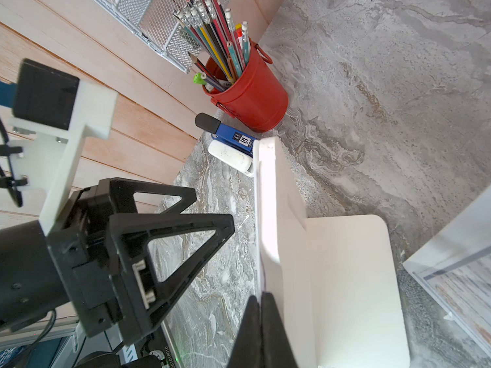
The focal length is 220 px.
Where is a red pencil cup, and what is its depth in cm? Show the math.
Pixel: (254, 100)
Endpoints: (229, 115), (273, 74)
Size in pixels = sqrt((273 - 229)^2 + (115 - 74)^2) = 60 px
Physical size ≈ 8.9 cm
Distance from the camera = focal length * physical size / size in pixels = 220 * 8.9 / 60 = 32.6 cm
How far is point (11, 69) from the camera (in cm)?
32.9
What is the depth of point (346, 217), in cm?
28.1
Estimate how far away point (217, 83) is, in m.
0.298
